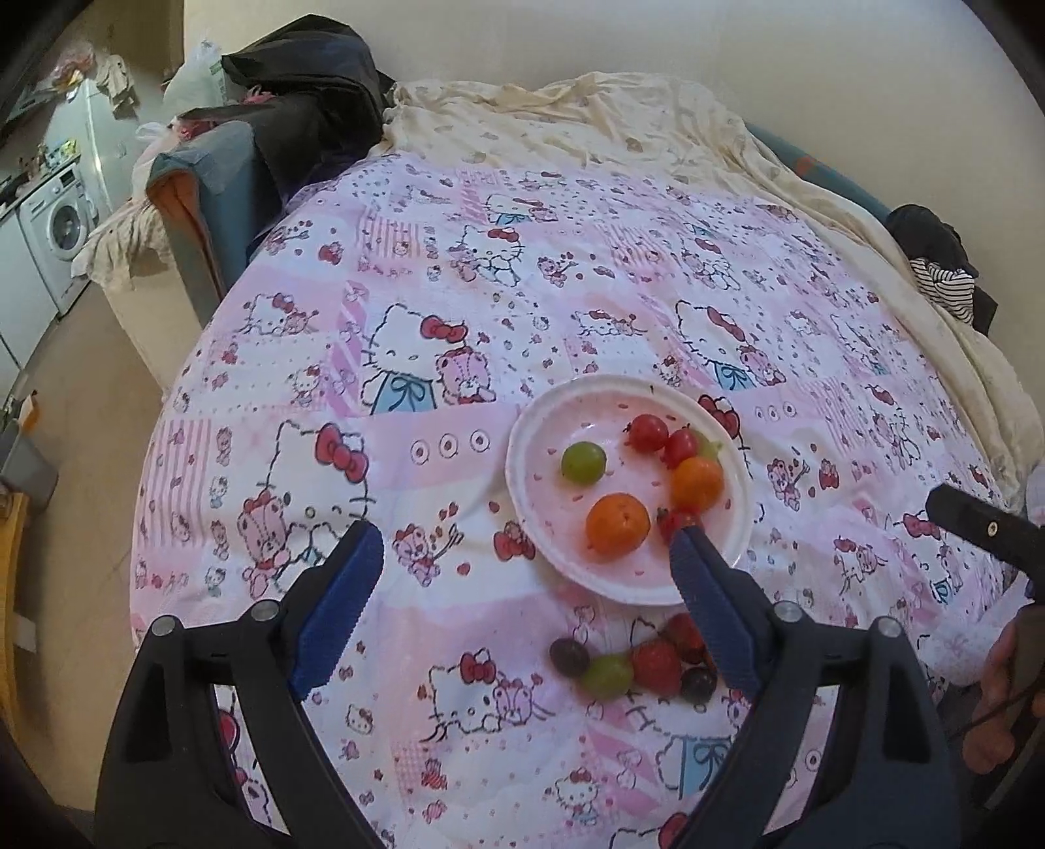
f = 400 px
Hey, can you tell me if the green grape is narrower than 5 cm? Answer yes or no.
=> yes
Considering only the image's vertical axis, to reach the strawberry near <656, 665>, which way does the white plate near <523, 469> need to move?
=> down
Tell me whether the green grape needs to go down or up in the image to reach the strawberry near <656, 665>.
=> down
